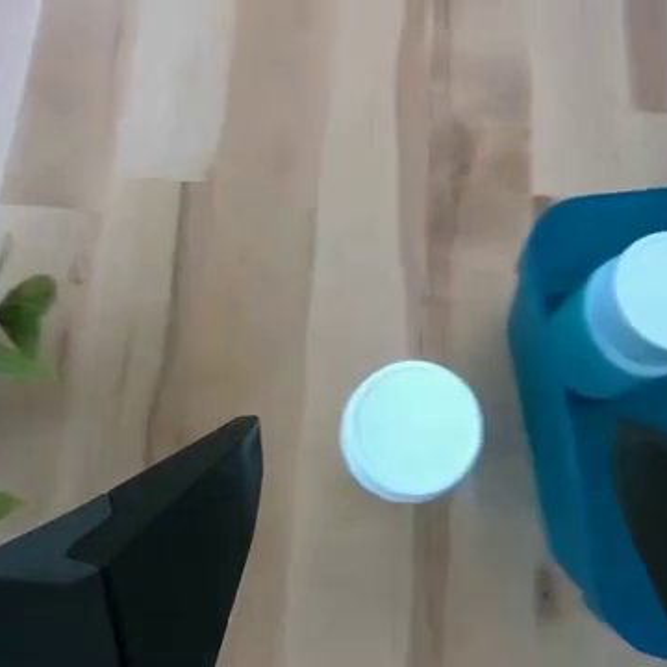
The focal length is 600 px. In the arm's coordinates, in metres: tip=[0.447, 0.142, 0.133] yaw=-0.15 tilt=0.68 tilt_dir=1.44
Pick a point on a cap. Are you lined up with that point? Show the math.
Cap: pixel (410, 438)
Going straight down, the gripper lands at: (429, 472)
Offset right in the picture ≈ -0.005 m
Offset up in the picture ≈ 0.008 m
Picture right, in the arm's axes = (cos(yaw), sin(yaw)) = (cos(-0.15), sin(-0.15)) = (0.989, -0.149)
Picture up, in the arm's axes = (-sin(yaw), cos(yaw)) = (0.149, 0.989)
Move = offset right * picture right + offset up * picture up = -0.005 * (0.989, -0.149) + 0.008 * (0.149, 0.989) = (-0.004, 0.009) m
Goal = tip + move = (0.447, 0.142) + (-0.004, 0.009) = (0.443, 0.151) m
Distance to move = sqrt((-0.004)^2 + 0.009^2) = 0.010 m
Lined up (within 0.02 m)? 0.010 < 0.02, so yes
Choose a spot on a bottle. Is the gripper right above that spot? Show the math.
Bottle: pixel (653, 312)
Going straight down, the gripper lands at: (429, 472)
Offset right in the picture ≈ 0.061 m
Offset up in the picture ≈ 0.042 m
Picture right, in the arm's axes = (cos(yaw), sin(yaw)) = (cos(-0.15), sin(-0.15)) = (0.989, -0.149)
Picture up, in the arm's axes = (-sin(yaw), cos(yaw)) = (0.149, 0.989)
Move = offset right * picture right + offset up * picture up = 0.061 * (0.989, -0.149) + 0.042 * (0.149, 0.989) = (0.067, 0.032) m
Goal = tip + move = (0.447, 0.142) + (0.067, 0.032) = (0.514, 0.174) m
Distance to move = sqrt(0.067^2 + 0.032^2) = 0.074 m
Lined up (within 0.02 m)? 0.074 >= 0.02, so no
